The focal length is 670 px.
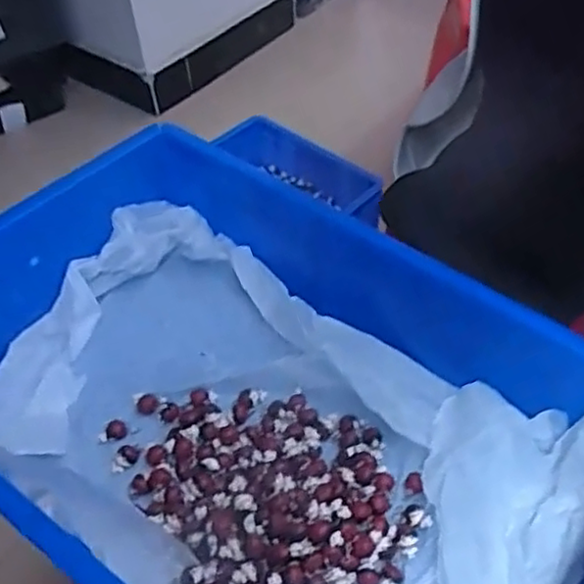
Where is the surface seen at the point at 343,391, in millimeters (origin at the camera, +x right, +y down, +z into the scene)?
(56, 108, 705)

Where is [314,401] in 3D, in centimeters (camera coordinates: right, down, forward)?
(2.5, 11.7, 70.0)

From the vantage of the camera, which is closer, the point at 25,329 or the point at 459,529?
the point at 459,529

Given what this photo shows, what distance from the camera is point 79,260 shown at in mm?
792

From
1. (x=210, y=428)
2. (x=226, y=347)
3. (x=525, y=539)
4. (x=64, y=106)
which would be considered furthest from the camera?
(x=64, y=106)

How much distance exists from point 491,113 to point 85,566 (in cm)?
66.3

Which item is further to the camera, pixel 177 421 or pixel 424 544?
pixel 177 421

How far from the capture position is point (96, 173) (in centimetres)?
77.9

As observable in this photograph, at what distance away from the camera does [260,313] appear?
770 millimetres

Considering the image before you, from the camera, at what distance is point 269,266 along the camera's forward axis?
81.5 centimetres

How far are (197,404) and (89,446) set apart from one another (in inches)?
4.40

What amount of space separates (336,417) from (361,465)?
0.065 meters

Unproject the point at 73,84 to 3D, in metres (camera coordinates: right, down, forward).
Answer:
(-0.636, -0.607, 2.146)

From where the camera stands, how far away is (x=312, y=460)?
64.6cm

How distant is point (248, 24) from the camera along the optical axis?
2.166 metres

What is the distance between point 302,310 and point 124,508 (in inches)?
11.01

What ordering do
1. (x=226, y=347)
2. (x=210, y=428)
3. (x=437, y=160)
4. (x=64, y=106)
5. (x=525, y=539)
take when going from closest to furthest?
(x=525, y=539)
(x=210, y=428)
(x=226, y=347)
(x=437, y=160)
(x=64, y=106)

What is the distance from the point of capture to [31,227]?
745 millimetres

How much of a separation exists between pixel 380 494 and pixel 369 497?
12 mm

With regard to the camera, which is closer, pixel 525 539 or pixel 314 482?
pixel 525 539

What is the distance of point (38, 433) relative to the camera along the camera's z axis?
67.8cm

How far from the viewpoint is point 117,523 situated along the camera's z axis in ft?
1.990

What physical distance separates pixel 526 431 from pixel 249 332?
0.326 m
